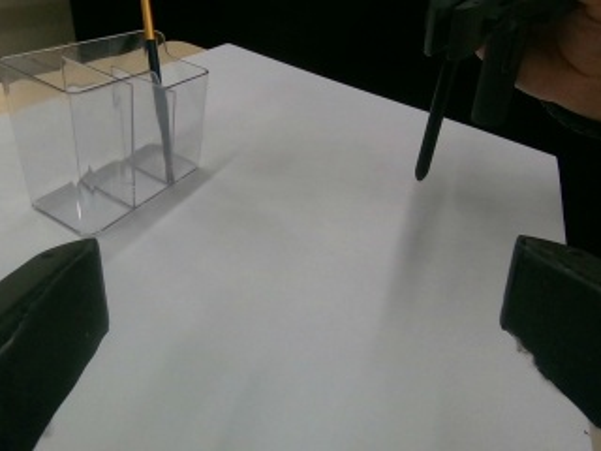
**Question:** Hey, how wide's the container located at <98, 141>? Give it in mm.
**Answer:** About 132mm

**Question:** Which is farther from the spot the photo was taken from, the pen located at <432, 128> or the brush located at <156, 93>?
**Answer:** The brush

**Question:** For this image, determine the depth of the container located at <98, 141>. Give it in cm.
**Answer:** About 24.0cm

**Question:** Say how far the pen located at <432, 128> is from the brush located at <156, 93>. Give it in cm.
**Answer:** About 17.1cm

